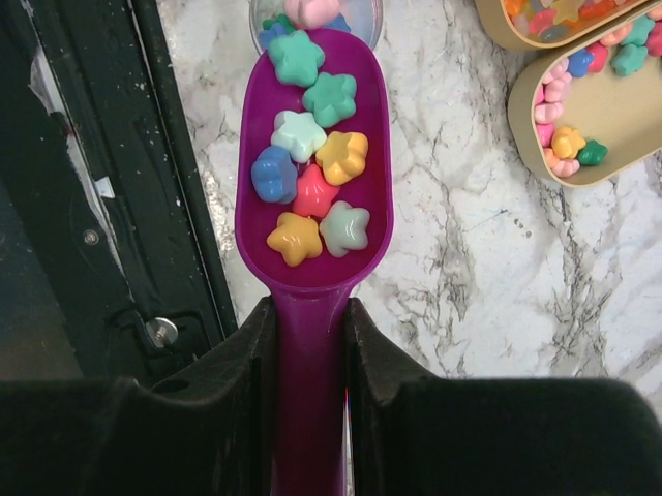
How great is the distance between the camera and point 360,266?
5.63 inches

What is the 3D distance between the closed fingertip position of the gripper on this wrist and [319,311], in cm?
2.0

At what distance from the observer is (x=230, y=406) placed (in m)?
0.064

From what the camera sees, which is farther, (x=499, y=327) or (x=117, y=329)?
(x=499, y=327)

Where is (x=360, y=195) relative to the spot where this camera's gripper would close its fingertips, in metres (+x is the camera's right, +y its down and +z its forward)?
(0.016, -0.041, 0.011)

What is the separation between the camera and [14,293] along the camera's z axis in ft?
1.083

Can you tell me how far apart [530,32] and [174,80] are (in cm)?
25.7

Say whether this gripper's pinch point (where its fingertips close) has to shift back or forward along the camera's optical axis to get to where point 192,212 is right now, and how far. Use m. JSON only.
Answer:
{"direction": "forward", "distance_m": 0.181}

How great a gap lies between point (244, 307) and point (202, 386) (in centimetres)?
29.4

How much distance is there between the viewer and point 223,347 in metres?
0.098

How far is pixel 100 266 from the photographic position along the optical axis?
0.330m

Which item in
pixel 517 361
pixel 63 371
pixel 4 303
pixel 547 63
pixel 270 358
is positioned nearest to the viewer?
pixel 270 358

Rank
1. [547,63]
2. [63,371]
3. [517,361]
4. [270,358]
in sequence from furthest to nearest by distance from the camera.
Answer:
[517,361]
[63,371]
[547,63]
[270,358]

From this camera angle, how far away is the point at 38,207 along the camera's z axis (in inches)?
12.17

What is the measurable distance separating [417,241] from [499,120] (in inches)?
4.70

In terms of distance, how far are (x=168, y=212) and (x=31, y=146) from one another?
0.105m

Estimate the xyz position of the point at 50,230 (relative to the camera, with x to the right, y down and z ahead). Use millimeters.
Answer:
(-224, -16, 316)

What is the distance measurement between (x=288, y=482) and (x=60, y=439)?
0.349 feet

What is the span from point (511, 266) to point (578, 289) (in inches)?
3.16

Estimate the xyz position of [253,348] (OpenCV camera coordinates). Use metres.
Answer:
(-0.019, 0.023, 0.097)

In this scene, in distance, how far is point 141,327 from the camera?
35.2cm

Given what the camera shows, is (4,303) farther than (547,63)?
Yes

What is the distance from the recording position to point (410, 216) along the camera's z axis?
13.74 inches

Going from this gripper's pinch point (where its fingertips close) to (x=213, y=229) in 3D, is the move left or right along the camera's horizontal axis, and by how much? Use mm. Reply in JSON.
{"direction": "left", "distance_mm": 93}

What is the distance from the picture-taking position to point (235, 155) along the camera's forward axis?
0.316m

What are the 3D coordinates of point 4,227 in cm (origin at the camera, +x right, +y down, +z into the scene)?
(-25.6, -1.8, 31.1)

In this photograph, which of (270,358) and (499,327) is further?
(499,327)
